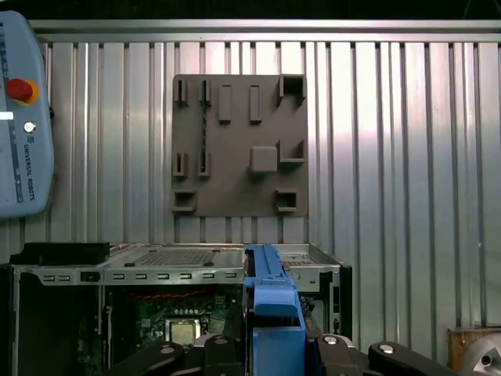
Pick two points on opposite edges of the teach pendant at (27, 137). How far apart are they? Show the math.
Real size ≈ 28.1 cm
Endpoints: (27, 20), (27, 215)
Size in pixels = 215 - 20 = 195 px
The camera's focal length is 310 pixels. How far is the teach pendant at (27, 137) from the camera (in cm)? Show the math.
Depth = focal length * real size / size in pixels = 310 * 28.1 / 195 = 44.7 cm
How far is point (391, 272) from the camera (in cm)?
47.8
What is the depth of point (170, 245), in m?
0.445
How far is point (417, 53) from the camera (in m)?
0.489
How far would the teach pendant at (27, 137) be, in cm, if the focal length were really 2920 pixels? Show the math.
Depth = focal length * real size / size in pixels = 2920 * 28.1 / 195 = 420.8 cm
